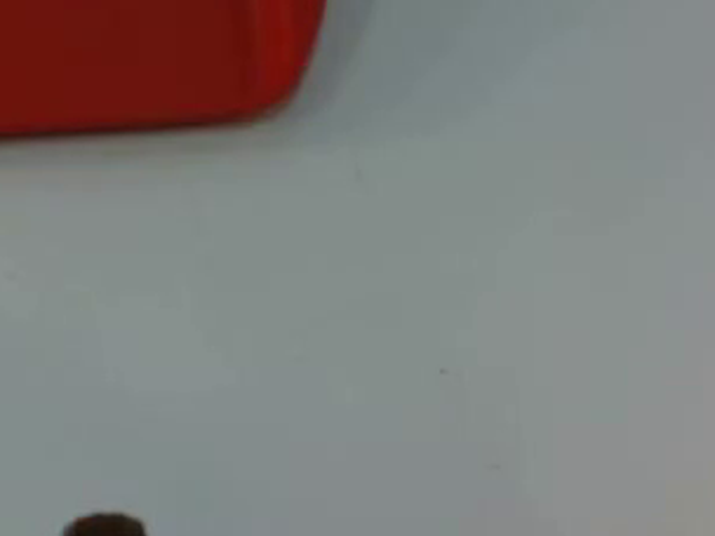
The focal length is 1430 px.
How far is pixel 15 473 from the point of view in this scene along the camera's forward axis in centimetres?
43.2

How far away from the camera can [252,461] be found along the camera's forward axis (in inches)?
17.23

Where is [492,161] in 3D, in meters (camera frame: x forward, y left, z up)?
(0.517, -0.048, 0.038)

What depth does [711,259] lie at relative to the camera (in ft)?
1.619

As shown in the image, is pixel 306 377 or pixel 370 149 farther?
pixel 370 149

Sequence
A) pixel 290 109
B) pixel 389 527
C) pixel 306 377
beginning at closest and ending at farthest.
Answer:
pixel 389 527 < pixel 306 377 < pixel 290 109

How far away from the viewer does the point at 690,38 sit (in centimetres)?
55.8

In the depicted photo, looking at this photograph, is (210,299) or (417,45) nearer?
(210,299)

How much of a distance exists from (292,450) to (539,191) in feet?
0.444

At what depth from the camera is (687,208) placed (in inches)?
19.95

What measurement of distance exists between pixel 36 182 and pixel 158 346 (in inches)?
3.40

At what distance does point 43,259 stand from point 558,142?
0.188 metres

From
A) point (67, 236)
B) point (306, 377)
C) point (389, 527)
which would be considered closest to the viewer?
point (389, 527)

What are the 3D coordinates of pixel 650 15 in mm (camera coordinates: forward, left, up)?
(566, -112, 98)

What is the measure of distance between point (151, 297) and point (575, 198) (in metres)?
0.151

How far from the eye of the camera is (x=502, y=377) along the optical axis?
1.511ft

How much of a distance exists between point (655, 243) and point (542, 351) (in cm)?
6.1

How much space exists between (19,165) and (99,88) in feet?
0.146

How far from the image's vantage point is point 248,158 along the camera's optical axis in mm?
514

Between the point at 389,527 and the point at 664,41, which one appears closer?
the point at 389,527

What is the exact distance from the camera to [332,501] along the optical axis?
431 mm

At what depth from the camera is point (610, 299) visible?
481mm

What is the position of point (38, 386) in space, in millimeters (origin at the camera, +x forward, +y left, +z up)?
(451, 101, -38)
